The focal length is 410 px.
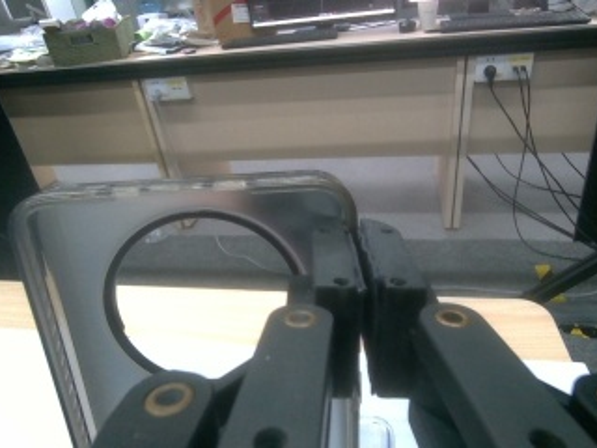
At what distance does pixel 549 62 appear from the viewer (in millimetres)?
1245

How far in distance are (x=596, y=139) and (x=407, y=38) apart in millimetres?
625

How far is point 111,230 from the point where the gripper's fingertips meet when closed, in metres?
0.08

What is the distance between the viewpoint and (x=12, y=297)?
515 mm

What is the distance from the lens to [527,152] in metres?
1.40

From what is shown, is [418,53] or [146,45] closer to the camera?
[418,53]

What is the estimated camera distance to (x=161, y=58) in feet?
4.74

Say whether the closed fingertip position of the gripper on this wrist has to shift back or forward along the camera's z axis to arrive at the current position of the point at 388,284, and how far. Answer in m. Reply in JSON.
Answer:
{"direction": "back", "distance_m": 0.036}

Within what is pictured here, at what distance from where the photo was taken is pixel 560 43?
1127mm

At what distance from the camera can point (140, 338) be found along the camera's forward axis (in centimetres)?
39.6

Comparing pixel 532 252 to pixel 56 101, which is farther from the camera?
pixel 56 101

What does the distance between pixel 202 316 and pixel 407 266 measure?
38.5 cm

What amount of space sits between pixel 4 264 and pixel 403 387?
1692 millimetres

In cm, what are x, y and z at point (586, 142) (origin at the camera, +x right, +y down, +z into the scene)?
(98.3, -27.7, 133.6)

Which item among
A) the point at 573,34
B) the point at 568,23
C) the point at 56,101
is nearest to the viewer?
the point at 573,34

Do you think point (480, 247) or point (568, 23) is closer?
point (568, 23)

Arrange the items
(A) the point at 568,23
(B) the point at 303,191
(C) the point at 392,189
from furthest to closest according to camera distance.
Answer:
(C) the point at 392,189 > (A) the point at 568,23 > (B) the point at 303,191

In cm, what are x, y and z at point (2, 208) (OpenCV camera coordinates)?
(-94.1, -5.0, 132.3)

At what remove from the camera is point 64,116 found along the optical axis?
1716 mm

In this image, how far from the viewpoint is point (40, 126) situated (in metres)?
1.77

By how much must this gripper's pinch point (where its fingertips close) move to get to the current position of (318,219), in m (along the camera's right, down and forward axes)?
(-0.007, -0.008, 0.016)

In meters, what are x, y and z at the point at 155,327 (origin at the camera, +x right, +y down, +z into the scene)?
(-0.148, 0.108, 0.427)

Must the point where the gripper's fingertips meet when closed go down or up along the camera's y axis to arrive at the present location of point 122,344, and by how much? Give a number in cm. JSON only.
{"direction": "down", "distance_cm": 3.9}

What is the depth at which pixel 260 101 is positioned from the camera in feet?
5.09

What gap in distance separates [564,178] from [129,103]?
5.984 feet

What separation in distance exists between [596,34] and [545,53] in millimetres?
225

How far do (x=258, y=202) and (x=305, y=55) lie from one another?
1334 mm
